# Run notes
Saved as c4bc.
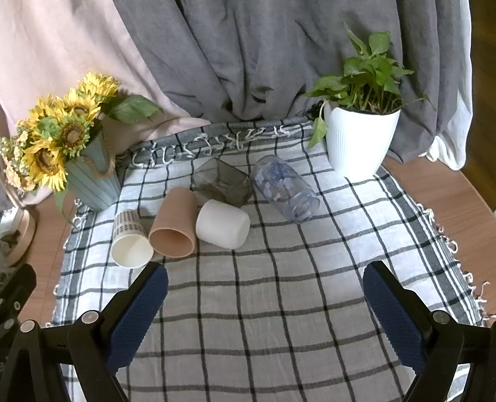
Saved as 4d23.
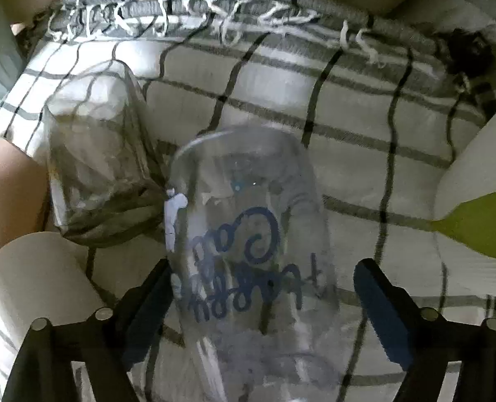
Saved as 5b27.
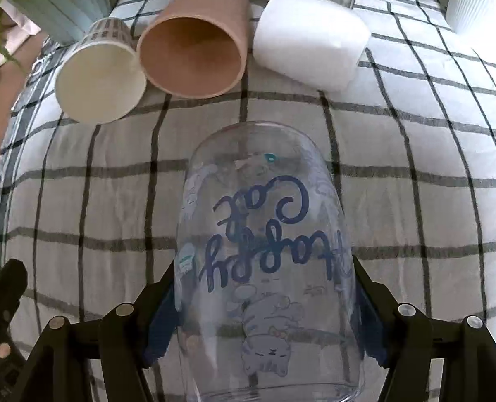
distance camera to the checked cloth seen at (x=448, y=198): 14.2 cm
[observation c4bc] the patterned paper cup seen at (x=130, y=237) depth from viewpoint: 37.1 cm
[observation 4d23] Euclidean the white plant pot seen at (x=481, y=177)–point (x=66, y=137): 22.4 cm
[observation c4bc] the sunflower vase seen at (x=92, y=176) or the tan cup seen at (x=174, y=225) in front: the tan cup
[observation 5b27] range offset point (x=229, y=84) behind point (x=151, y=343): 9.6 cm
